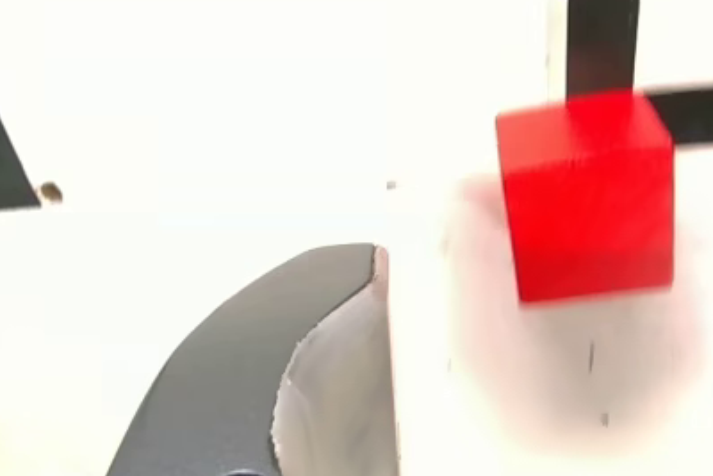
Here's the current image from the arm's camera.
[INFO] the red cube end-to-end length: 5.5 cm
[INFO] the red cube est. width: 3.9 cm
